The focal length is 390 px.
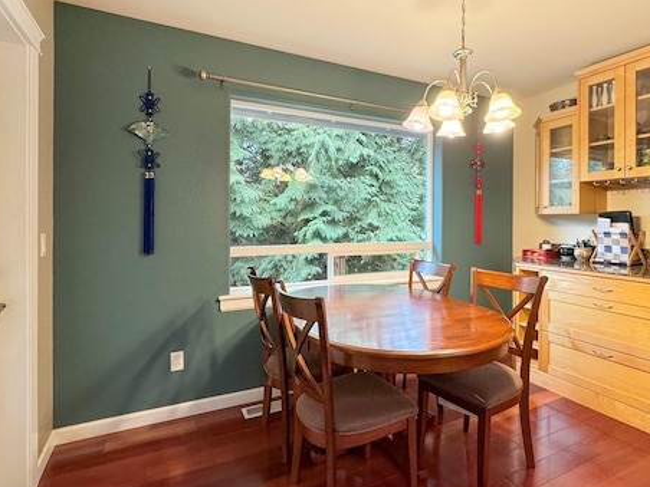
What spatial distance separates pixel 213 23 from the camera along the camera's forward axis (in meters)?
2.43

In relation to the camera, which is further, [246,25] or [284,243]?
[284,243]

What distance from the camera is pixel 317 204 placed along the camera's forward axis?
3.04m

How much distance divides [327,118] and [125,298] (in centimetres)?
182

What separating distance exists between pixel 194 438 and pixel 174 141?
174cm

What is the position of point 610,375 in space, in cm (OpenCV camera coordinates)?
(183, 84, 232)

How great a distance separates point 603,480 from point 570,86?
2944mm

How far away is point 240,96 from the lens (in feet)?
8.87

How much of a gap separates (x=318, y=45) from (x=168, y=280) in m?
1.82

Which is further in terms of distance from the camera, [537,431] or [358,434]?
[537,431]

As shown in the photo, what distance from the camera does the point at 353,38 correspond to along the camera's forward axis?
2.49 meters

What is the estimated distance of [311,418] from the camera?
1656 mm

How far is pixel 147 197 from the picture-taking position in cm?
245

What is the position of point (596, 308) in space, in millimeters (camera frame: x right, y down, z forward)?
(1806, 427, 2403)

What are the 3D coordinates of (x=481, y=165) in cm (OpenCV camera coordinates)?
(145, -72, 340)

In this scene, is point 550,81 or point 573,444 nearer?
point 573,444

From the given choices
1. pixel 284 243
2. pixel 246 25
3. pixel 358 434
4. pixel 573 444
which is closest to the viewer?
pixel 358 434

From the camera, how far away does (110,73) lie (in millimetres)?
2377

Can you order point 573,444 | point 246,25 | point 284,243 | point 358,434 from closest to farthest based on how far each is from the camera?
1. point 358,434
2. point 573,444
3. point 246,25
4. point 284,243

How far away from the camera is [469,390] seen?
1.74 m

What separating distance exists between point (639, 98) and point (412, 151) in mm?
1700

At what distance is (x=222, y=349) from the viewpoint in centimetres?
269

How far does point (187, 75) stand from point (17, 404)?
192cm
